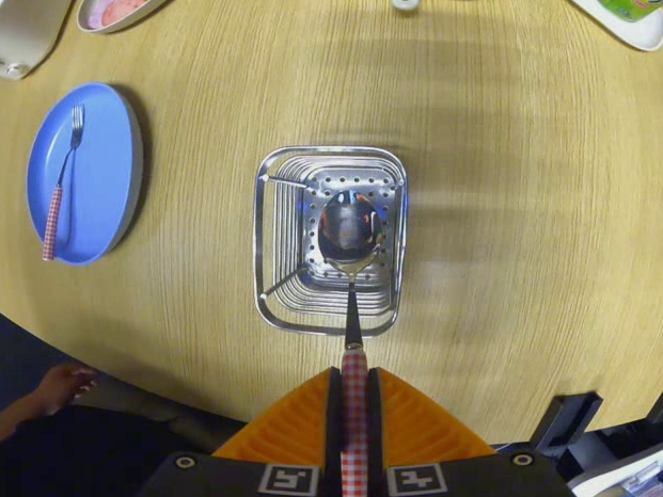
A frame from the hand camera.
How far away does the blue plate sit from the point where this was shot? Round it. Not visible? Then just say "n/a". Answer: By my estimate, the blue plate is 30 centimetres from the camera.
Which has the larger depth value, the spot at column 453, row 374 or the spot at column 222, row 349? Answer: Between the spot at column 453, row 374 and the spot at column 222, row 349, the object deeper in the scene is the spot at column 222, row 349.
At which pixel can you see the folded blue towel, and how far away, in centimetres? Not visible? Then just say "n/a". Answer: n/a
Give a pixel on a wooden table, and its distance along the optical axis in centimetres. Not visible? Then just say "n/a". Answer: column 540, row 188, 23 centimetres
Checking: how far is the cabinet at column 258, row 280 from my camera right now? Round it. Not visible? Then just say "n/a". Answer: n/a
